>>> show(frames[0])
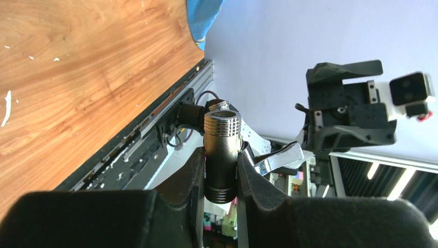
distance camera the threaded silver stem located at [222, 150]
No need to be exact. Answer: Around 0.12 m
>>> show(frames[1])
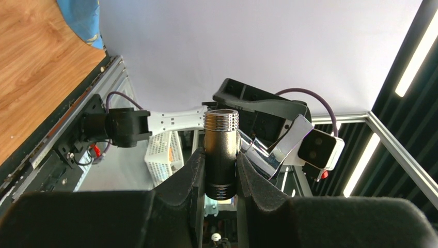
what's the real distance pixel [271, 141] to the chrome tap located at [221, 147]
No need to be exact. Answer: Around 0.17 m
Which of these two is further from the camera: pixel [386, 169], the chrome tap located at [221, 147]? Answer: Pixel [386, 169]
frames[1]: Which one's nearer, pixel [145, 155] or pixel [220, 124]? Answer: Pixel [220, 124]
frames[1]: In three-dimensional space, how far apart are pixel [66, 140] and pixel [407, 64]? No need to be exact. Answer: Around 2.66 m
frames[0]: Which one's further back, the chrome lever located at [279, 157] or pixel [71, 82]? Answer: The chrome lever located at [279, 157]
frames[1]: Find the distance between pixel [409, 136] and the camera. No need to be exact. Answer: Around 2.14 m
